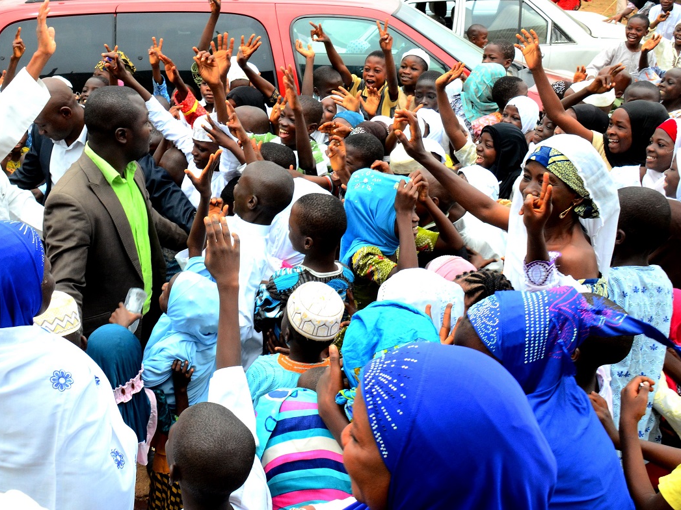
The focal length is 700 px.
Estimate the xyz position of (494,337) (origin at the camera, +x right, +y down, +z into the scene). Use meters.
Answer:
(0.42, 0.23, 1.94)

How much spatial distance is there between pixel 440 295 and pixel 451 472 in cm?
165

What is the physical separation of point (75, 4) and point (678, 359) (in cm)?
651

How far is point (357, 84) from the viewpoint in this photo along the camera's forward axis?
6.92 m

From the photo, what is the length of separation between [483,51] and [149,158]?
4335 millimetres

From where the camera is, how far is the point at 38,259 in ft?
6.43

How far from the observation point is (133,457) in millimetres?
2120

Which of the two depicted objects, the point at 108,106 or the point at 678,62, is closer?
the point at 108,106

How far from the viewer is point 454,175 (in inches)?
138

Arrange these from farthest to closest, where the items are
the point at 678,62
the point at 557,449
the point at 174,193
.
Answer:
the point at 678,62 → the point at 174,193 → the point at 557,449

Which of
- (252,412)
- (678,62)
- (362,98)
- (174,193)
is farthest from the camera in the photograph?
(678,62)

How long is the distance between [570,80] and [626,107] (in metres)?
3.06

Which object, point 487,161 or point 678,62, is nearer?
point 487,161

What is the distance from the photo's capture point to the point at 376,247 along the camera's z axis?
3793 millimetres

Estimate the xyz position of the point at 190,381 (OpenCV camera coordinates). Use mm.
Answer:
(-620, 523, 2896)

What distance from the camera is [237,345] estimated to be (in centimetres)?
246

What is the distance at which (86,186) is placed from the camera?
318 centimetres

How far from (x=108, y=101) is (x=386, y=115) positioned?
144 inches

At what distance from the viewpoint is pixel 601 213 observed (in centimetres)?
271

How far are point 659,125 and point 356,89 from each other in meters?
2.90

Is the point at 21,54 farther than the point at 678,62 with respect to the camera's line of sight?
No

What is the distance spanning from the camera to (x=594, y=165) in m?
2.72

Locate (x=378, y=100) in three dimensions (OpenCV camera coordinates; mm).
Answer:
(330, -1331, 6024)
